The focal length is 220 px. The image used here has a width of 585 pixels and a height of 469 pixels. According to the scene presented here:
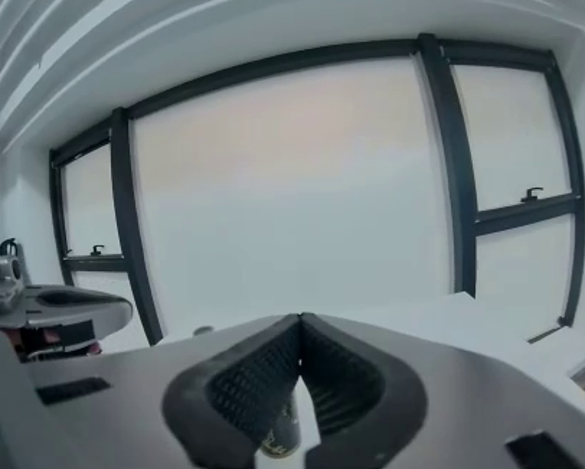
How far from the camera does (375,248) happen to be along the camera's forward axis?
961 millimetres

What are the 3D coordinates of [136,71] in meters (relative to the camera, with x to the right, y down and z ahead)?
(-0.810, -0.804, 0.782)

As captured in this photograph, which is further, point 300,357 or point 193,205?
point 193,205

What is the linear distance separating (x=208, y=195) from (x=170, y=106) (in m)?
0.605

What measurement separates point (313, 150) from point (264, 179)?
268 mm

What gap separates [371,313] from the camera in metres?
0.651

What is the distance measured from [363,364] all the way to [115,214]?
154.4 cm

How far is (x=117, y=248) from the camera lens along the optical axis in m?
1.274

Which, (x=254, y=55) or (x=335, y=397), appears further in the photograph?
(x=254, y=55)

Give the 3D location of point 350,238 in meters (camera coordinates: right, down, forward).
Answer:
(0.265, 0.022, 0.972)

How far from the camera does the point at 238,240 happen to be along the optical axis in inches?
42.21

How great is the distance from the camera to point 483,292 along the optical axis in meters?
0.907

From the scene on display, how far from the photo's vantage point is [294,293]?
106.1 cm

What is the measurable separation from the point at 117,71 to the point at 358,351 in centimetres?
140.9

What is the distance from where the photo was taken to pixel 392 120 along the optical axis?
33.78 inches

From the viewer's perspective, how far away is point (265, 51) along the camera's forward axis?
2.731 feet

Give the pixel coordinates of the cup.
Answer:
(286, 429)
